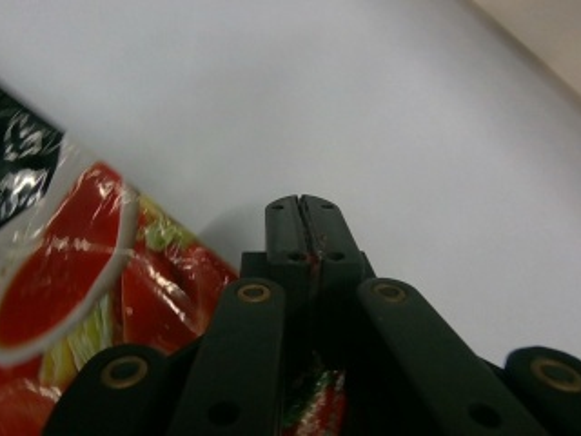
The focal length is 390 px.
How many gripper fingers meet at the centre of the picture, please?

Two fingers

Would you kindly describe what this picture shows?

A black gripper with its fingers together is over a plain white surface, beside a shiny plastic package with red, green and yellow printing.

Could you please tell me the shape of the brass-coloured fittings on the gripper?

Round, like rings

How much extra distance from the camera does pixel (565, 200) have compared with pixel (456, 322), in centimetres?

2.2 cm

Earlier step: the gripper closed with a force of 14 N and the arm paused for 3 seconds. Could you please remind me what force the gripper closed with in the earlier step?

The gripper closed with a force of 14 N.

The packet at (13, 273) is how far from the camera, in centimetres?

8.6 cm

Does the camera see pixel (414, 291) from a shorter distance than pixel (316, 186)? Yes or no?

yes

